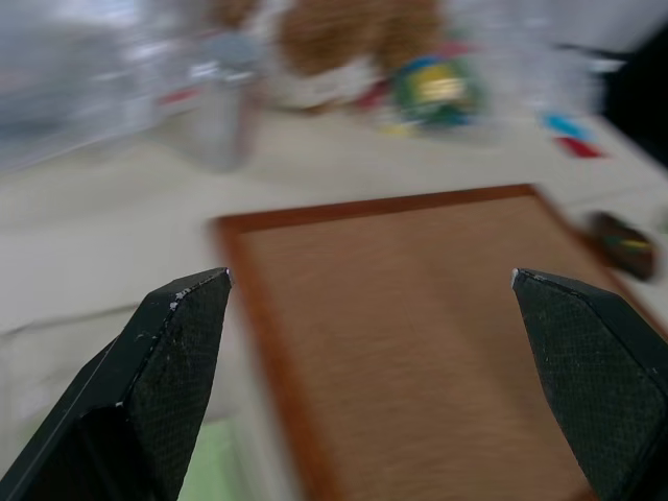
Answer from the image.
How far away does pixel 454,212 sit from the point where this was shot? Tell me briefly.
44.9 centimetres or so.
What's the camera depth reading for pixel 280,253? Tell me briefly.
About 34.1 centimetres.
Which is at a greater distance from the camera, pixel 631,442 or pixel 327,262? Tell me briefly.
Pixel 327,262 is farther.
